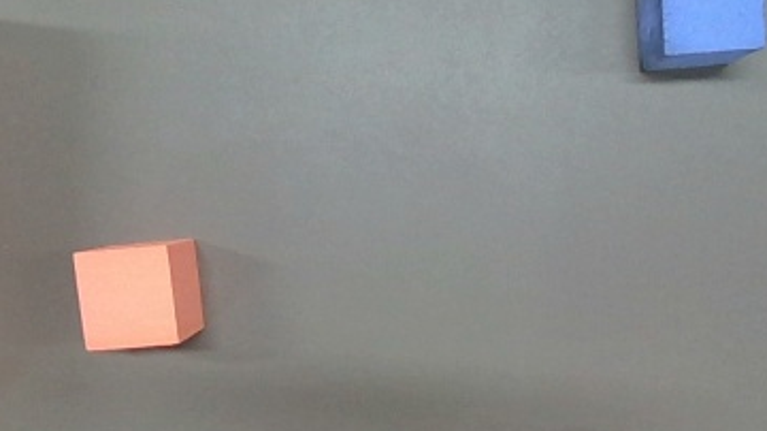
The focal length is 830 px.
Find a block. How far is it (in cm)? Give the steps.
Position in the image: (137, 289)
Edges: (80, 302), (198, 290)
Span in the image = √((198 - 80)² + (302 - 290)²) = 119 px
True span ≈ 7.4 cm
Depth = focal length × true span / span in the image = 830 × 7.4 / 119 = 51.6 cm
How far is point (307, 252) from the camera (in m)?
0.56
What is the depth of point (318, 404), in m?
0.58
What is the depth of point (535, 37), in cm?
53.2
